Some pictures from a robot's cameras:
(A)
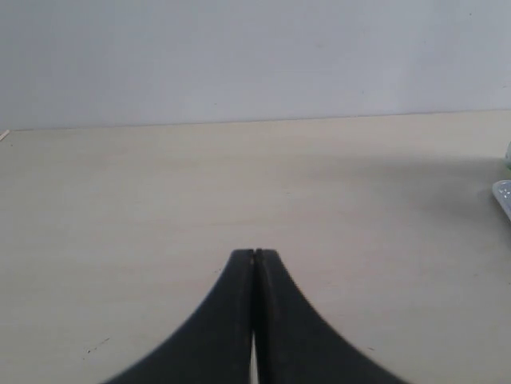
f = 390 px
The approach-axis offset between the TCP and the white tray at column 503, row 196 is 31.8 cm.
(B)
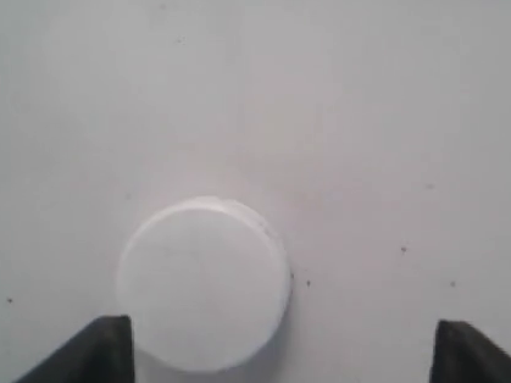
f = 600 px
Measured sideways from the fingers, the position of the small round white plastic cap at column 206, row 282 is 2.1 cm to the left.
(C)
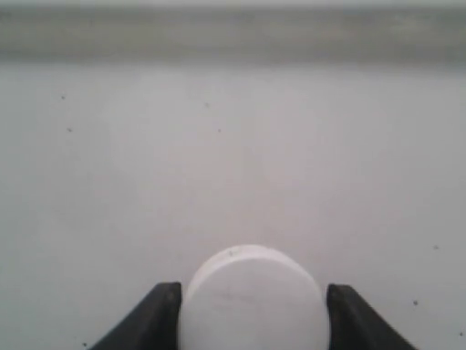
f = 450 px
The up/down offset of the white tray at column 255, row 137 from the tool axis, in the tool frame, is 4.0 cm up.
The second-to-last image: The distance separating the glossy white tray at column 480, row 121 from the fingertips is 7.9 cm.
